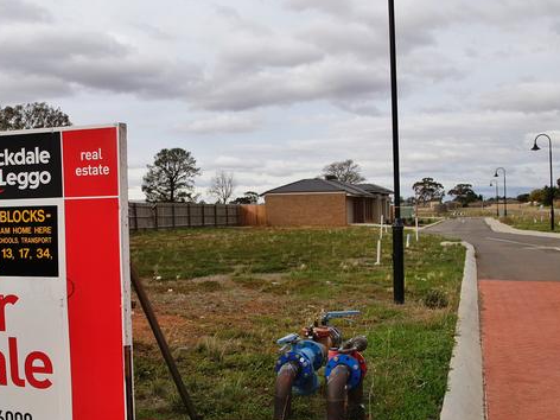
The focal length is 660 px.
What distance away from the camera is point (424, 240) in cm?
3000

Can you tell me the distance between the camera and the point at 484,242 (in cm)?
3008

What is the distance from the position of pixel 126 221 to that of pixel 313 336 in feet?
6.47

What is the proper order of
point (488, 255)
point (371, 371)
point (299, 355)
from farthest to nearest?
point (488, 255), point (371, 371), point (299, 355)

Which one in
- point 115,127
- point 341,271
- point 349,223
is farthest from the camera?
point 349,223

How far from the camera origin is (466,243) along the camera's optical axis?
91.5 feet

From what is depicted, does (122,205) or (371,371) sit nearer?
(122,205)

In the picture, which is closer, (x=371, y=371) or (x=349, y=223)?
(x=371, y=371)

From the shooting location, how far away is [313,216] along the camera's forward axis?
56.1 meters

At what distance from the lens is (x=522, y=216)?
81.8 meters

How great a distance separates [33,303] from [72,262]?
1.24ft

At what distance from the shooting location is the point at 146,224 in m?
42.0

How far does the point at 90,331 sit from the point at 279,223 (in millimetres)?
52904

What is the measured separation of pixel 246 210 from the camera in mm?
58363

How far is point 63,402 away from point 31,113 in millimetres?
48506

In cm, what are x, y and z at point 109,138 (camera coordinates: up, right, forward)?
(42, -101, 386)

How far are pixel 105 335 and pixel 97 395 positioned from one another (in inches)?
14.8

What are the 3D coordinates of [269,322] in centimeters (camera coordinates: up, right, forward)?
(-154, -14, 907)

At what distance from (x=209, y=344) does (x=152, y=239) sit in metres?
25.9

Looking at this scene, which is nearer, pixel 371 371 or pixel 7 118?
pixel 371 371

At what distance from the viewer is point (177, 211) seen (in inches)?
1840

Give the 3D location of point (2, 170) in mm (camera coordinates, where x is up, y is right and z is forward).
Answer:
(252, -1758, 4095)

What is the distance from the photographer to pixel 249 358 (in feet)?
22.4
